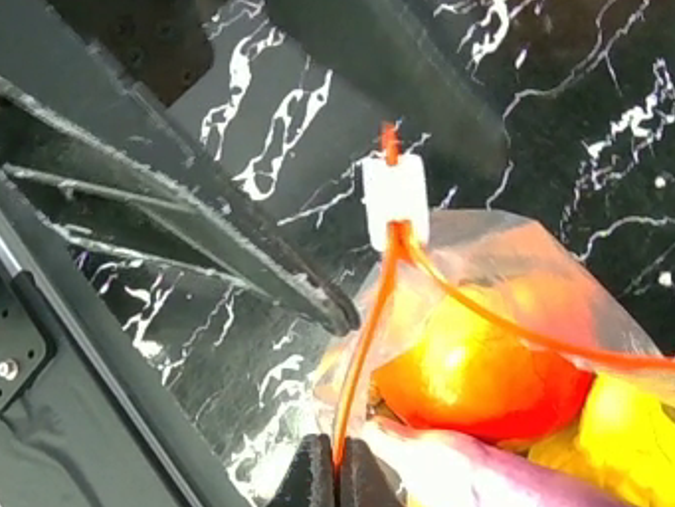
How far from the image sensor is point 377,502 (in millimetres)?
102

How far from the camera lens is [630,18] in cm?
41.4

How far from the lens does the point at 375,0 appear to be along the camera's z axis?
0.528ft

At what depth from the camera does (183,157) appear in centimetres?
13.9

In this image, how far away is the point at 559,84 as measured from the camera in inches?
16.65

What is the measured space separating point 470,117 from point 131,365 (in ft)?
1.299

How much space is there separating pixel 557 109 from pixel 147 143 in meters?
0.325

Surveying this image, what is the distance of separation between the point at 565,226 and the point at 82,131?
0.318 metres

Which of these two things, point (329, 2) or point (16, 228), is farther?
point (16, 228)

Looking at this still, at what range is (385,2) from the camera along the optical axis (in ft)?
0.522

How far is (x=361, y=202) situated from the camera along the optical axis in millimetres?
471

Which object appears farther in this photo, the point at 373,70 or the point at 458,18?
the point at 458,18

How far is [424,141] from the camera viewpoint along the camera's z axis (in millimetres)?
452

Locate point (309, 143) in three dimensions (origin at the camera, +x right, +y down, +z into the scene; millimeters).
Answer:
(-17, -66, 482)

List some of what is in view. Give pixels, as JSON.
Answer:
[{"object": "orange-red fruit", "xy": [478, 369]}]

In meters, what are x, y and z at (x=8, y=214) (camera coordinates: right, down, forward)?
(-0.244, -0.028, 0.584)

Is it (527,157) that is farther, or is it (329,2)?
(527,157)

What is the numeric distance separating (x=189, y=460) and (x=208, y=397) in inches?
1.68
